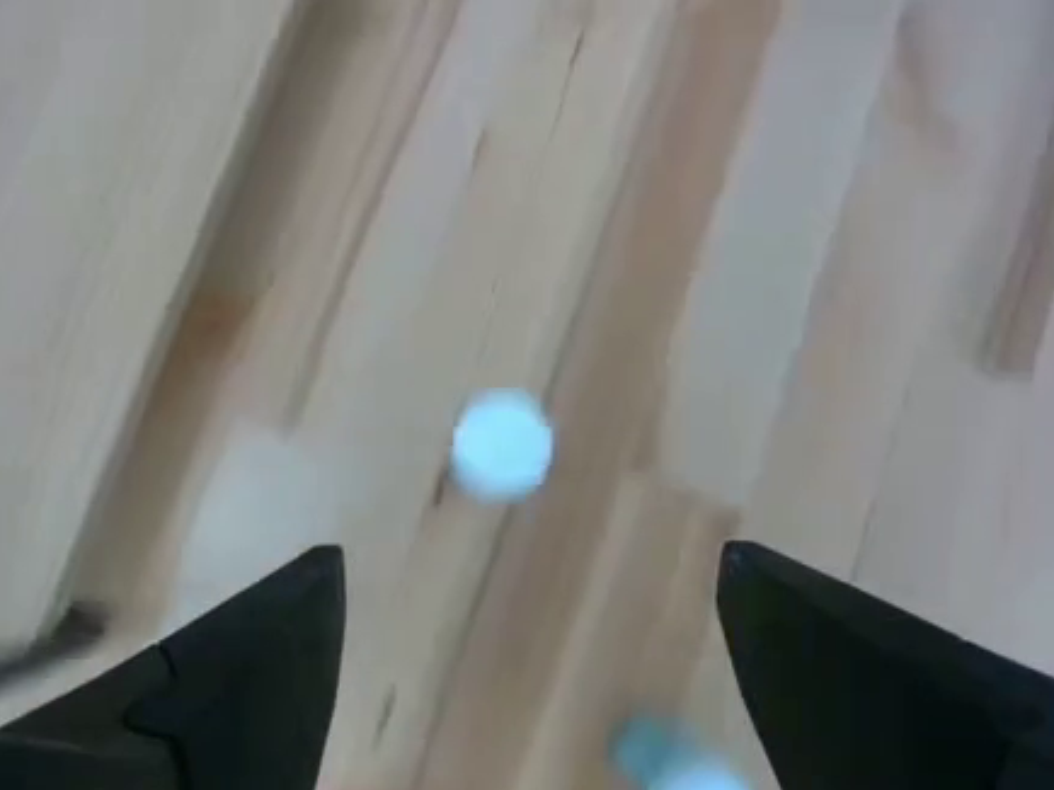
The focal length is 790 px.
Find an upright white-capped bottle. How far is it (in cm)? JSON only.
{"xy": [502, 449], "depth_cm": 20.4}
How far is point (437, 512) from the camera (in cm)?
26.4
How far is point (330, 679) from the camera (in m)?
0.096
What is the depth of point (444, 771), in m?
0.257
